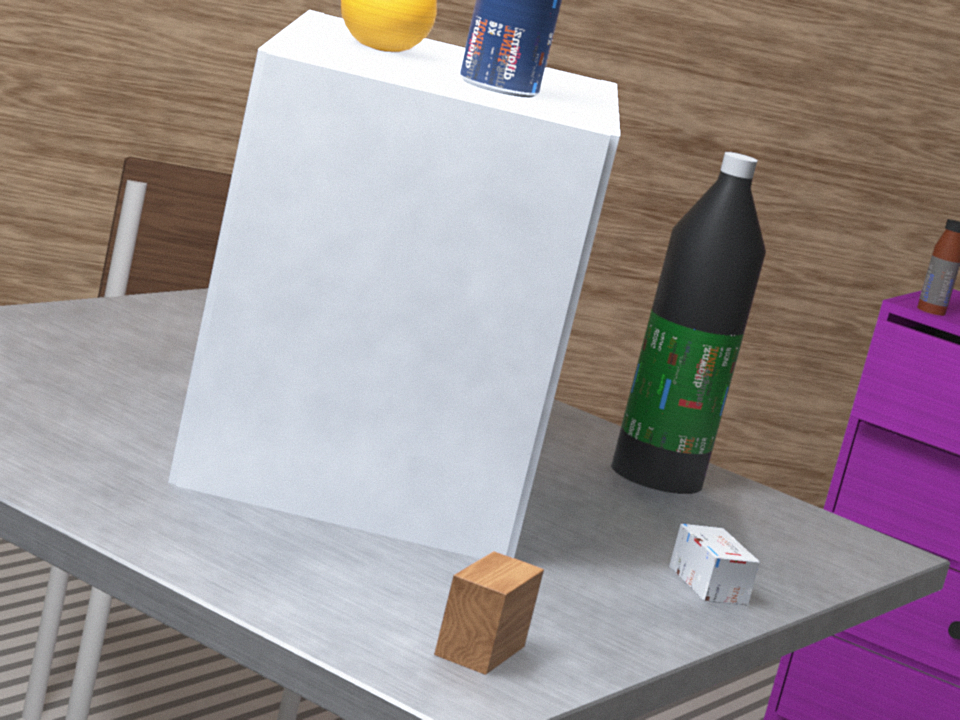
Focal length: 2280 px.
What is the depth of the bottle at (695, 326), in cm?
208.2
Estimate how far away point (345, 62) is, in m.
1.765
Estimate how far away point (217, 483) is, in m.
1.803
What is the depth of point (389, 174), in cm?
173.6
